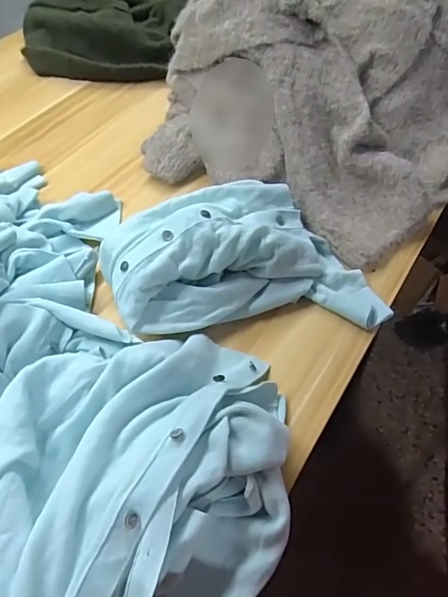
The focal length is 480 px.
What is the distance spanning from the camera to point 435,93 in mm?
704

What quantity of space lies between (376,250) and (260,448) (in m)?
0.31

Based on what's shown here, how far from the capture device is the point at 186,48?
716mm

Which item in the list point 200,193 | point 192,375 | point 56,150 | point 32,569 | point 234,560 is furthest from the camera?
point 56,150

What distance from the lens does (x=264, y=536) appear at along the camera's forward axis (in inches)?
15.48

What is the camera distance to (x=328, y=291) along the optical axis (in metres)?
0.56

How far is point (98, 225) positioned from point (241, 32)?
0.32 meters

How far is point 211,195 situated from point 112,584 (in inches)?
16.61

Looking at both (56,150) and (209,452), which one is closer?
(209,452)

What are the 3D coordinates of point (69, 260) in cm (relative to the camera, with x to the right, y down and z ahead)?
(-18.8, -4.6, 58.0)

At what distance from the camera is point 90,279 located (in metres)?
0.59

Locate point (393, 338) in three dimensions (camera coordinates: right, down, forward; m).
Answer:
(0.475, 0.112, 1.338)

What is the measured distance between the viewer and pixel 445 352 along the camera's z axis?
1.29 m

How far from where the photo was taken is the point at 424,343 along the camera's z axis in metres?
1.31

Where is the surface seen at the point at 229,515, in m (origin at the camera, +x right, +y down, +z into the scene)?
(0.005, 0.187, 0.412)

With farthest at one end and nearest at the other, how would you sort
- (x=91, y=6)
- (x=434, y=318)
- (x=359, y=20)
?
(x=434, y=318), (x=91, y=6), (x=359, y=20)

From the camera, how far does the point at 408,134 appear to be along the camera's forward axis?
694 millimetres

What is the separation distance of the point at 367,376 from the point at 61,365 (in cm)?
103.1

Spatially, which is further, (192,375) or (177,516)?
(192,375)

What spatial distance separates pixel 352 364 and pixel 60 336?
0.31 metres

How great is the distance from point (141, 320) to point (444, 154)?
19.77 inches

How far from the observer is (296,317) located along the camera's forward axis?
558 millimetres

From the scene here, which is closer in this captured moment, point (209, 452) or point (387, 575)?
point (209, 452)
